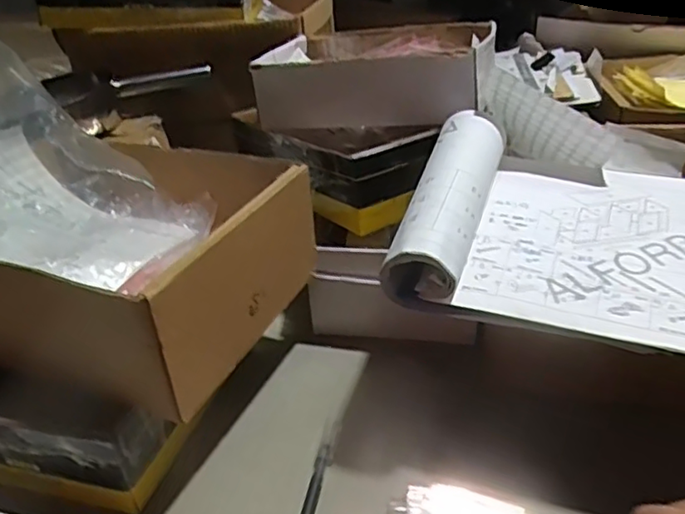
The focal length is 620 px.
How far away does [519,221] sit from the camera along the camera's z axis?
0.480 meters

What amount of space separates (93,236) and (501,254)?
32.7cm

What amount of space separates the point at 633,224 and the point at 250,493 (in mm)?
348

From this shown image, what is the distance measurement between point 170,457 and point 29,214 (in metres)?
0.242

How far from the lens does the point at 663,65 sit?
3.073ft

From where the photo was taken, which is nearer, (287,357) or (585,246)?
(585,246)

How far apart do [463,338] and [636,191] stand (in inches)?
7.48

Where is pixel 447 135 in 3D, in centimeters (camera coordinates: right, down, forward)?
(8.9, -10.4, 52.4)

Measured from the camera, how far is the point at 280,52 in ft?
2.221

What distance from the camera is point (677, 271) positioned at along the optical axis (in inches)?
16.53

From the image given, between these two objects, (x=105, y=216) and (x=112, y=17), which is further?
(x=112, y=17)

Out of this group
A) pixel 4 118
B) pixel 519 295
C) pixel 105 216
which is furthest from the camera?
pixel 4 118

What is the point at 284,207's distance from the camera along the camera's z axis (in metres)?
0.469

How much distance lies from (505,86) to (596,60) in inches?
16.45

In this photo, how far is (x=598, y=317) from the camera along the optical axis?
38.8cm

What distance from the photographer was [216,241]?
1.309 ft

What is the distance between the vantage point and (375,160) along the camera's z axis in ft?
1.784

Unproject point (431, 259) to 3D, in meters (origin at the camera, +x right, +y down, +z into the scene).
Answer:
(0.057, 0.001, 0.392)

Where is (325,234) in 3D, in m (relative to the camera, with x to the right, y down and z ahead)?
(-0.018, -0.023, 0.652)

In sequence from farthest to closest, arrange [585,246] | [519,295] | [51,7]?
[51,7] > [585,246] > [519,295]

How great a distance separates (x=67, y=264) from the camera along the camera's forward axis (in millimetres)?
457

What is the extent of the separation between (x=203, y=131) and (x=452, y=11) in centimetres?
51.8

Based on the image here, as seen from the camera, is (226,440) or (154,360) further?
(226,440)
